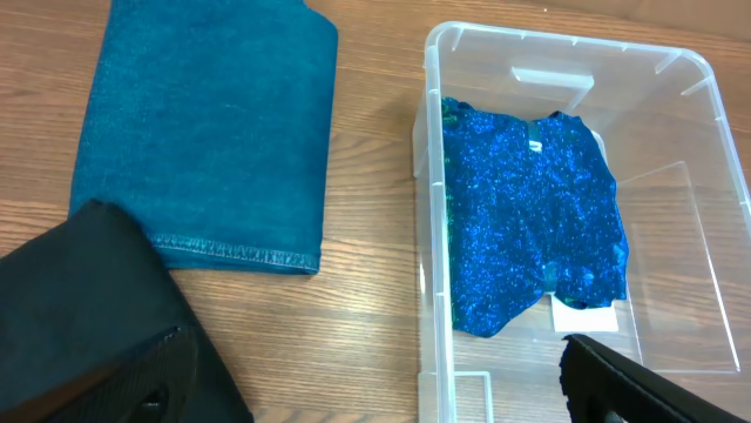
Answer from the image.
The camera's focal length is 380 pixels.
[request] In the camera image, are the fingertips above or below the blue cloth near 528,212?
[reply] below
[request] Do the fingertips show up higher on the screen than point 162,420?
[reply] yes
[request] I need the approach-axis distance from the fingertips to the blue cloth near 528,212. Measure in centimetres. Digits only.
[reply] 27
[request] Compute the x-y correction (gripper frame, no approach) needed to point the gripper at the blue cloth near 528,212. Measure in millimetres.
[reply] 149 right and 93 down
